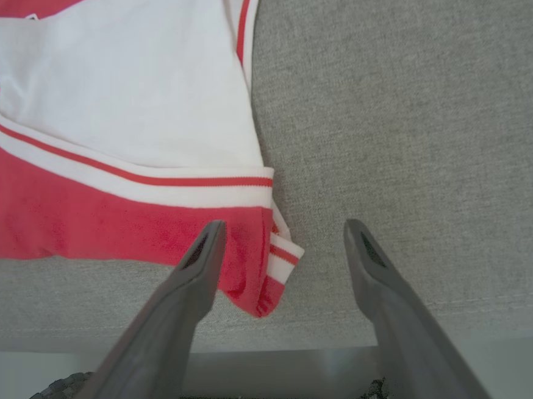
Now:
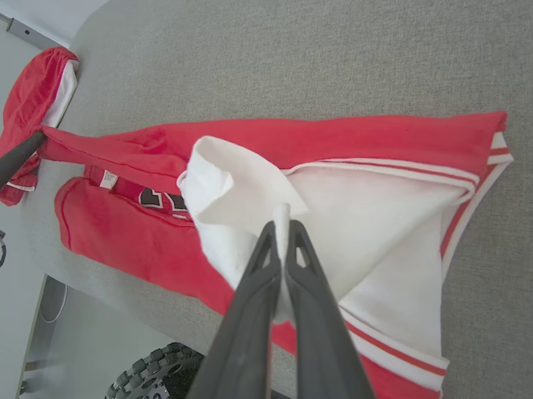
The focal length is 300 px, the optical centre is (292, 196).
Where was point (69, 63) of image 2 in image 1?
out of view
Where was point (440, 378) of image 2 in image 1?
[266, 188]
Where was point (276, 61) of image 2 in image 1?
out of view
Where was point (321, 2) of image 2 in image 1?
out of view
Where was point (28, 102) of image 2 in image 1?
out of view
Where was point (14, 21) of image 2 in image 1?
out of view
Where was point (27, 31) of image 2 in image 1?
out of view
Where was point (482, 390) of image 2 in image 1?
[329, 199]
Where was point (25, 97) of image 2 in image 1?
out of view
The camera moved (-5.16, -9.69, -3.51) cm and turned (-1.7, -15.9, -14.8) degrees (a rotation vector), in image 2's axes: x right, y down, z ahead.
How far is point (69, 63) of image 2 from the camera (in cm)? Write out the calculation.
In image 1: out of view, so can't triangulate
Estimated depth ≈ 44.6 cm
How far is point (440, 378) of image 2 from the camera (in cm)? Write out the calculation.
In image 1: (266, 188)
Lens distortion: small
Corrected for the turn = (266, 188) rotated by (1.7, 15.9, 14.8) degrees = (353, 183)
Disparity in y = 183 − 378 = -195 px
Pixels from centre = 183 − 196 = -13 px
Depth = (focal length × move down − pixels from centre × move ahead) / disparity = (300 × (-9.69) − (-13) × (-3.51)) / (-195) = (-2907 − 45.63) / (-195) = -2952.63 / (-195) = 15.1 cm
